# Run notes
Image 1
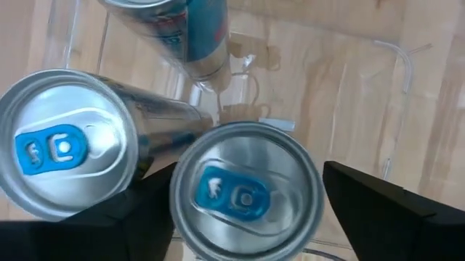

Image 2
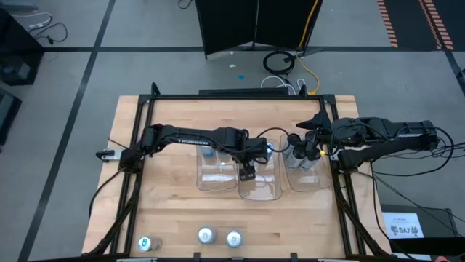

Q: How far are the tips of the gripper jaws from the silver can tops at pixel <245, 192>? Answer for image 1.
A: Around 1.3 inches to the silver can tops at pixel <245, 192>.
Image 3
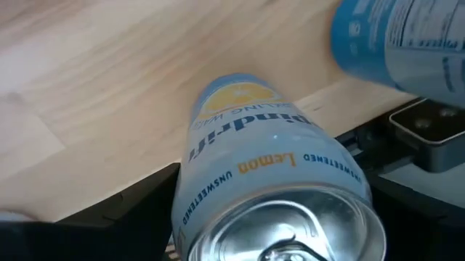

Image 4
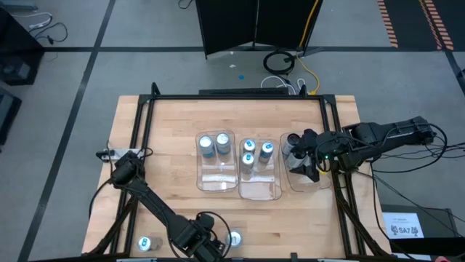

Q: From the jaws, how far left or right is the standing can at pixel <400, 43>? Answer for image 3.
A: Probably 2.5 inches right.
